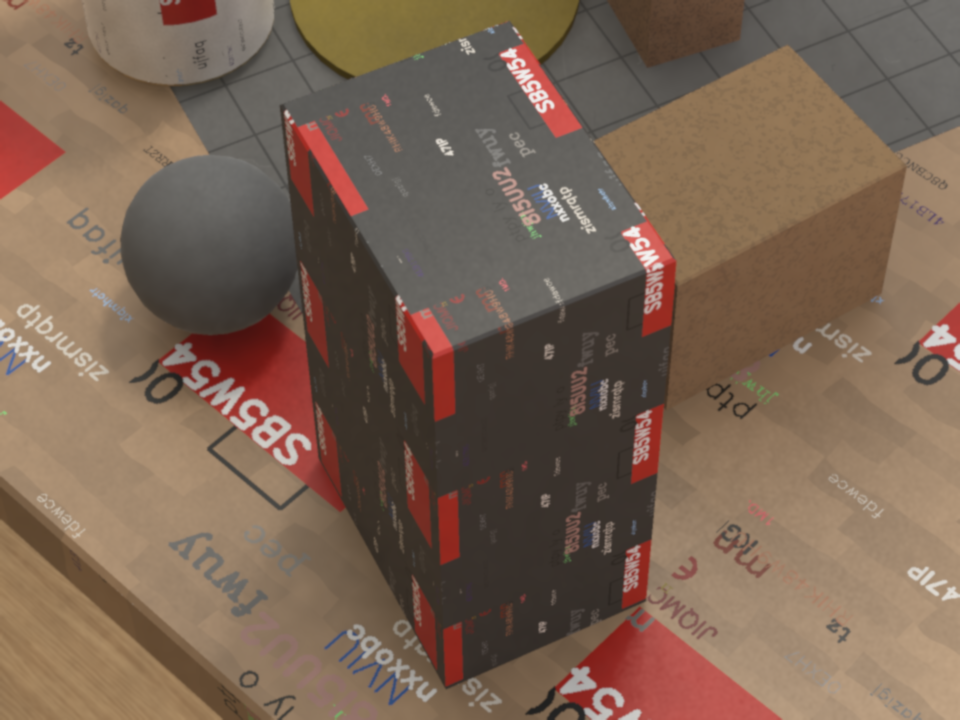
Of the box @ (481, 345) and point (361, 476), the more distant from the viewpoint is point (361, 476).
Measured from the camera, point (225, 384) is 0.782 metres away.
Seen from the camera, the ball @ (209, 244) lies at a depth of 0.750 metres.
The distance between the lens and point (545, 379) is 0.614 metres.
The estimated distance from point (545, 379) to the box @ (481, 345) is 0.030 metres.
